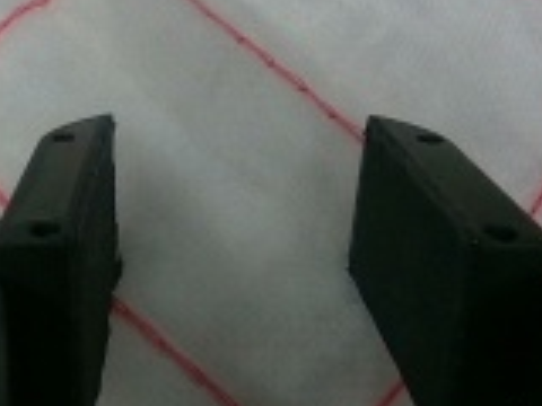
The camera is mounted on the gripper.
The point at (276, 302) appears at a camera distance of 11.6 cm.
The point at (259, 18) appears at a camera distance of 12.9 cm.
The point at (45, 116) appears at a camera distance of 12.2 cm.
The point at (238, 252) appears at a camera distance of 11.8 cm.
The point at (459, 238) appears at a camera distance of 7.2 cm.
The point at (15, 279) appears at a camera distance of 6.9 cm.
